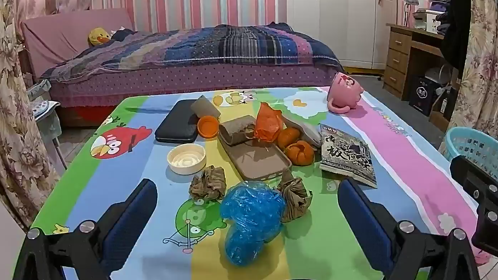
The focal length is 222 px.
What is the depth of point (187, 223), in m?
0.233
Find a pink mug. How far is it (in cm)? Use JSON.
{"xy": [345, 92], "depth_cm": 46.6}
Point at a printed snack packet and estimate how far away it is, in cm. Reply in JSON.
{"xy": [348, 154], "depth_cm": 29.8}
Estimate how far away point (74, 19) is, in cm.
158.9
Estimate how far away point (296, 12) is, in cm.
231.2
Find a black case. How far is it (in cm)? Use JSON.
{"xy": [179, 120], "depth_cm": 42.7}
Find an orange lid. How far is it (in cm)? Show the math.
Position in the image: (207, 126)
Edge pixels: (207, 139), (208, 115)
Span in pixels = √((208 − 207)² + (139 − 115)²) = 24 px
Real span ≈ 4.4 cm
Distance from the camera = focal length × real span ÷ span in pixels = 222 × 4.4 ÷ 24 = 40.7 cm
